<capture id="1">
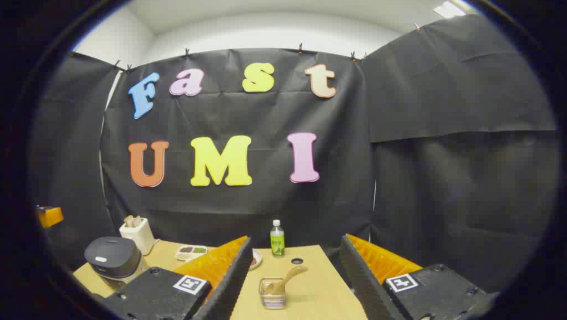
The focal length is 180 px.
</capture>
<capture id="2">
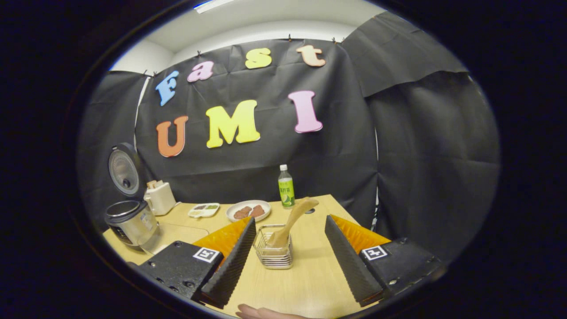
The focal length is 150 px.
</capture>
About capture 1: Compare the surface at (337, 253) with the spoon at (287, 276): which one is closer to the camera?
the spoon at (287, 276)
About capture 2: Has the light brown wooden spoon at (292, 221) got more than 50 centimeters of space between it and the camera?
no
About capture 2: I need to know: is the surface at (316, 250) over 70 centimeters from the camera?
no
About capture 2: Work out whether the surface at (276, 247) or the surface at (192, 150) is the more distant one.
the surface at (192, 150)
